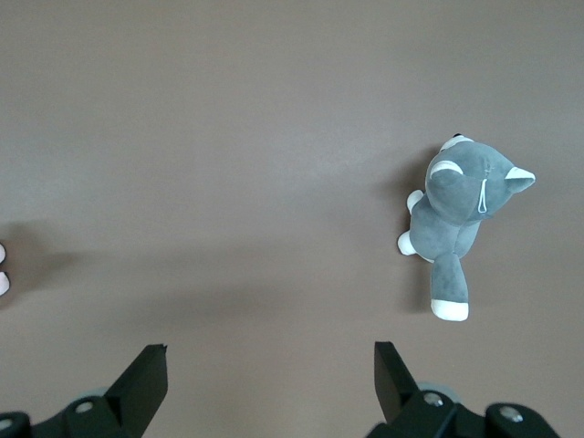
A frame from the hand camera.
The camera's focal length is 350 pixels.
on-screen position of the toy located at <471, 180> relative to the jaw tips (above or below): above
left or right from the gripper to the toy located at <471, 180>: right
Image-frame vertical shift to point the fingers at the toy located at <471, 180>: up
